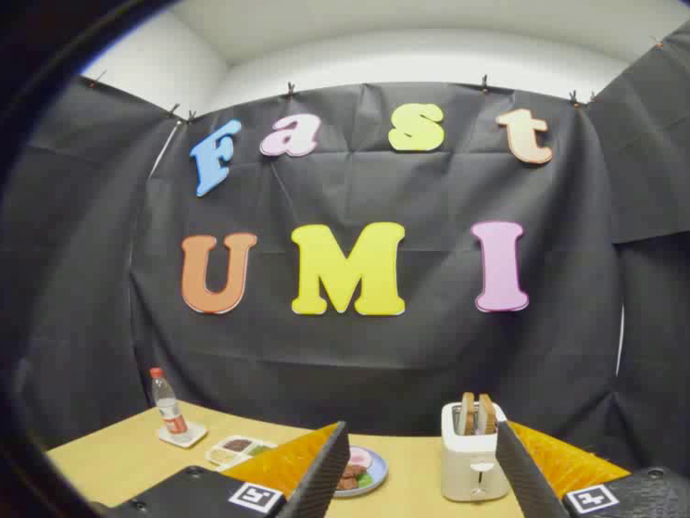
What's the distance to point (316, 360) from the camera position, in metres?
0.849 m

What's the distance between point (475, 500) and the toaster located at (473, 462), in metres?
0.141 m

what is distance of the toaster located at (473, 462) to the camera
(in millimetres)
316 mm

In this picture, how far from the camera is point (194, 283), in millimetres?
986 mm

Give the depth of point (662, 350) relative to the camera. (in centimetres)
38.6 cm

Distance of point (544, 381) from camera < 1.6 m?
yes

